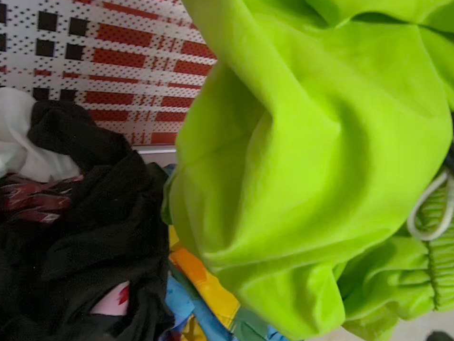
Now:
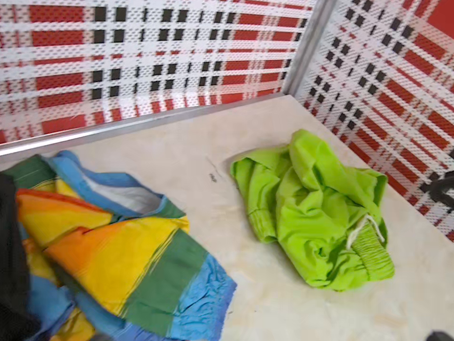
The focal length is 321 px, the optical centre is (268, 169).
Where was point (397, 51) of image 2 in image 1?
out of view
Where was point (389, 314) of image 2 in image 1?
out of view
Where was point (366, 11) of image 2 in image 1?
hidden
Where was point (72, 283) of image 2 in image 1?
[190, 289]
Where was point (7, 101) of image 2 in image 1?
[136, 110]
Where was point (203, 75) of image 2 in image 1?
hidden
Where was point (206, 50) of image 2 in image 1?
hidden
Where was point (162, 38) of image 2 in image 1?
hidden
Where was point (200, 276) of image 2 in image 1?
hidden
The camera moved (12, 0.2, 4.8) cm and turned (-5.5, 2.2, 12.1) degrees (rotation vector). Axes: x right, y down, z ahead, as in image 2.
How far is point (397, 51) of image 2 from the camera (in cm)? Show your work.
Same point in image 1: out of view, so can't triangulate
Depth ≈ 70.1 cm
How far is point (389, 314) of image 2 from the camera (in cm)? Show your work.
Same point in image 1: out of view, so can't triangulate
Depth ≈ 49.8 cm
